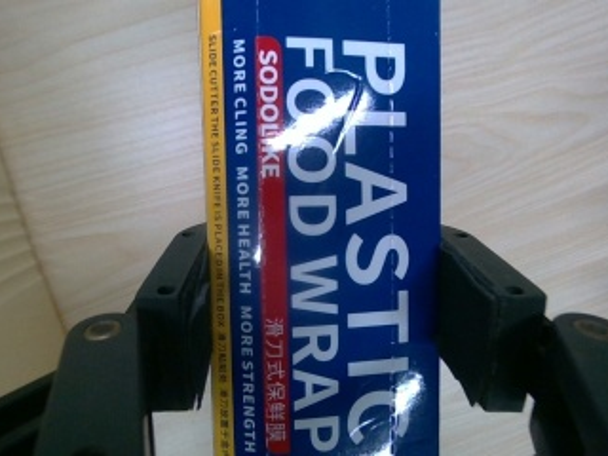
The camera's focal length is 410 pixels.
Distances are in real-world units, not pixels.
* **Euclidean the spot at pixel x=57, y=234–the spot at pixel x=94, y=103:** 3.1 inches
* **plastic wrap box position in the image:** x=323, y=190
